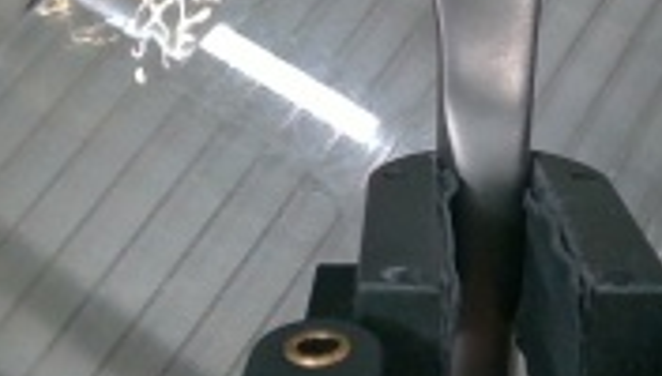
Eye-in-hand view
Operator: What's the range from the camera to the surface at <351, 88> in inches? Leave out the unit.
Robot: 6.7
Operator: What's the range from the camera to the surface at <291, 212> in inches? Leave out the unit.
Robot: 6.5
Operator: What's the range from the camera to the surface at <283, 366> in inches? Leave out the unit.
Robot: 2.6
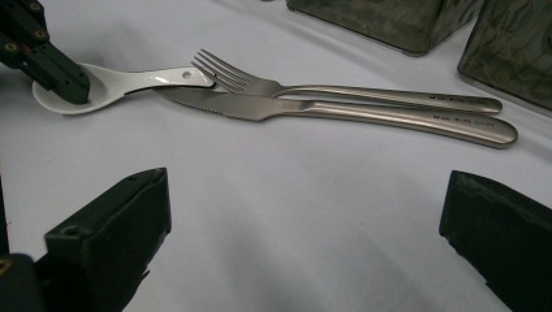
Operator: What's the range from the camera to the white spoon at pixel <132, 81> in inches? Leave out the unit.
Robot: 8.5
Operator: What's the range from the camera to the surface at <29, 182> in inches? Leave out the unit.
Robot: 7.0
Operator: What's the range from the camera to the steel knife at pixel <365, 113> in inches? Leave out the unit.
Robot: 6.5
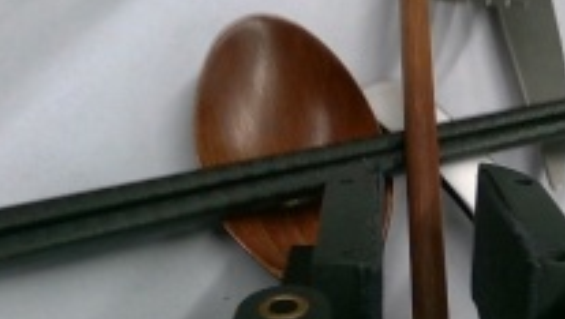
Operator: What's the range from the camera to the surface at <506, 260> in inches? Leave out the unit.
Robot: 3.2
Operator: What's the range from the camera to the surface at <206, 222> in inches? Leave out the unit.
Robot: 5.1
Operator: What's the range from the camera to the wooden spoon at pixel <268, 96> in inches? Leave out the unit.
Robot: 5.5
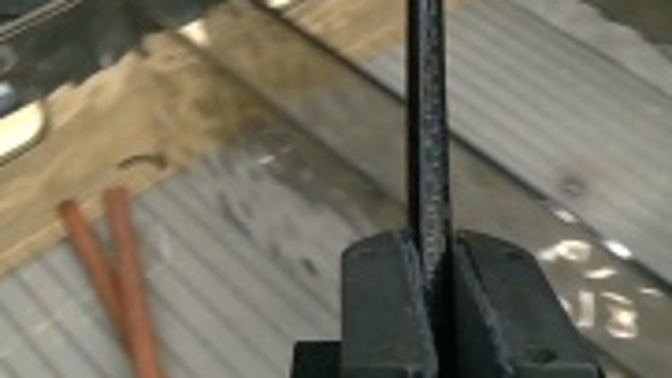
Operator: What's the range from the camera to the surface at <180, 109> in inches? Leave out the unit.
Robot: 11.2
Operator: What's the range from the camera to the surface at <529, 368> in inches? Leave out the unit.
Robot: 2.9
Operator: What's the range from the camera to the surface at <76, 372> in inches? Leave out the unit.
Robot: 10.0
